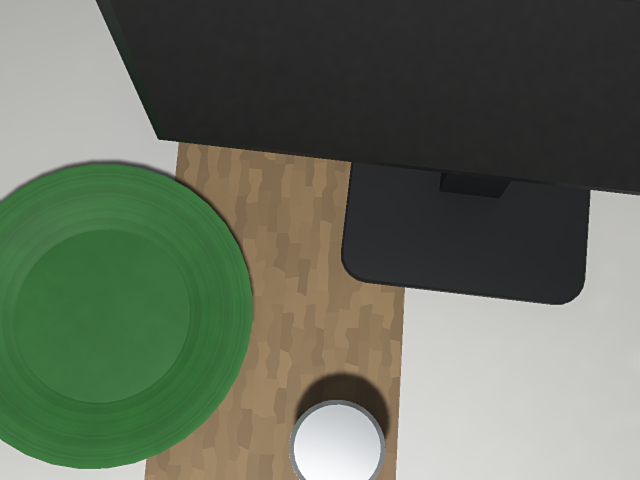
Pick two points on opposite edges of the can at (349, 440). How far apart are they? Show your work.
Actual span ≈ 7.2 cm
Endpoints: (290, 440), (384, 440)
Span in the image = 384 - 290 = 94 px
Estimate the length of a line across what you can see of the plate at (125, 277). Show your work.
Actual span ≈ 26.2 cm
Endpoints: (125, 166), (125, 464)
Span in the image = 464 - 166 = 298 px
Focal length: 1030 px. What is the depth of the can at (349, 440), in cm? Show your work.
Depth = focal length × actual span / span in the image = 1030 × 7.2 / 94 = 78.9 cm
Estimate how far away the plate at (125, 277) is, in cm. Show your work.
Depth = focal length × actual span / span in the image = 1030 × 26.2 / 298 = 90.6 cm
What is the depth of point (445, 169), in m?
0.836
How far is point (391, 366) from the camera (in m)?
0.907
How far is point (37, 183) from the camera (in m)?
0.921
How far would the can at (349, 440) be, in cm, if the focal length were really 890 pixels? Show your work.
Depth = focal length × actual span / span in the image = 890 × 7.2 / 94 = 68.2 cm
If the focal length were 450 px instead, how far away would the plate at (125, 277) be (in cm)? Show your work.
Depth = focal length × actual span / span in the image = 450 × 26.2 / 298 = 39.6 cm
